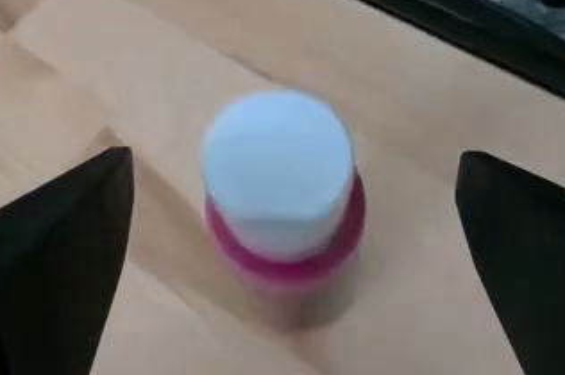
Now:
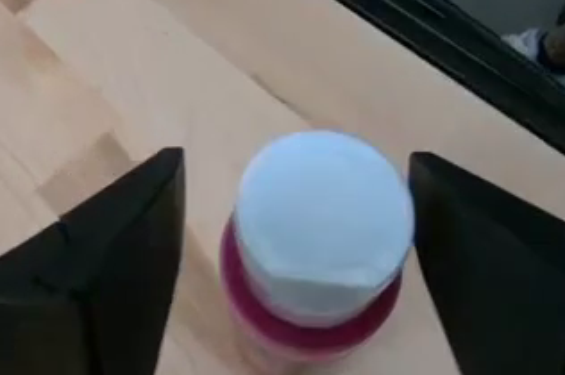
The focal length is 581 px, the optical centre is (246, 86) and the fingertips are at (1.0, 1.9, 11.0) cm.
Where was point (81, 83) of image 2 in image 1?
[74, 87]
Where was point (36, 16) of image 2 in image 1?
[24, 32]
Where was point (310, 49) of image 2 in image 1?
[282, 22]
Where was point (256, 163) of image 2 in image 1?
[213, 131]
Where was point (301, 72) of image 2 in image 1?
[276, 45]
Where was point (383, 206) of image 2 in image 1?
[325, 144]
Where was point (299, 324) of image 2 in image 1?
[281, 260]
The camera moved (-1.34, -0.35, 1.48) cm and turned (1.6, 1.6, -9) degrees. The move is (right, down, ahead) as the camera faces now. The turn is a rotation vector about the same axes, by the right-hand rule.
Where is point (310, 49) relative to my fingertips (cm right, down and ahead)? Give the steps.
Match in image 1: (282, 22)
Lens distortion: small
Corrected for the turn = (282, 22) rotated by (-1.6, -1.6, 9) degrees = (274, 44)
Disparity in x = 274 - 310 = -36 px
Pixels from centre = 274 - 246 = 28 px
Depth = (focal length × move right - pixels from centre × move ahead) / disparity = (581 × (-1.34) - 28 × 1.48) / (-36) = (-778.54 - 41.44) / (-36) = -819.98 / (-36) = 22.8 cm
Right of the camera = (x - centre x) × depth / focal length = (310 - 246) × 22.8 / 581 = 2.5 cm
Down from the camera = (y - centre y) × depth / focal length = (49 - 86) × 22.8 / 581 = -1.5 cm
From the fingertips = (right, down, depth) - fingertips = (2.5, -1.5, 22.8) - (1.0, 1.9, 11.0) = (1.5, -3.4, 11.8) cm
Would the fingertips close on that exact spot? no
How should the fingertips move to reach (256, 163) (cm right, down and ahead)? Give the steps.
Match in image 1: (213, 131)
Lens distortion: small
Corrected for the turn = (213, 131) rotated by (-1.6, -1.6, 9) degrees = (189, 140)
Disparity in x = 189 - 256 = -67 px
Pixels from centre = 189 - 246 = -57 px
Depth = (focal length × move right - pixels from centre × move ahead) / disparity = (581 × (-1.34) - (-57) × 1.48) / (-67) = (-778.54 - (-84.36)) / (-67) = -694.18 / (-67) = 10.4 cm
Right of the camera = (x - centre x) × depth / focal length = (256 - 246) × 10.4 / 581 = 0.2 cm
Down from the camera = (y - centre y) × depth / focal length = (163 - 86) × 10.4 / 581 = 1.4 cm
From the fingertips = (right, down, depth) - fingertips = (0.2, 1.4, 10.4) - (1.0, 1.9, 11.0) = (-0.8, -0.5, -0.6) cm
Would the fingertips close on that exact spot? yes
